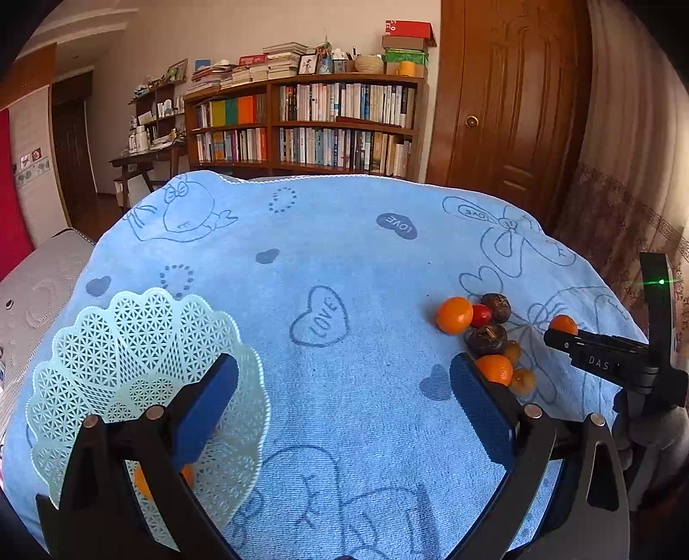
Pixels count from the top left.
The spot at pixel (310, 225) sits 403 millimetres from the camera.
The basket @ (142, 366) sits 187 millimetres from the camera.
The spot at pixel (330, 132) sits 1260 millimetres from the camera.
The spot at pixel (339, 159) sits 1332 millimetres from the camera.
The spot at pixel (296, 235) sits 381 millimetres from the camera.
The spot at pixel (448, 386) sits 210 millimetres from the camera.
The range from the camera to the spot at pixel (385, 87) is 1016 millimetres.
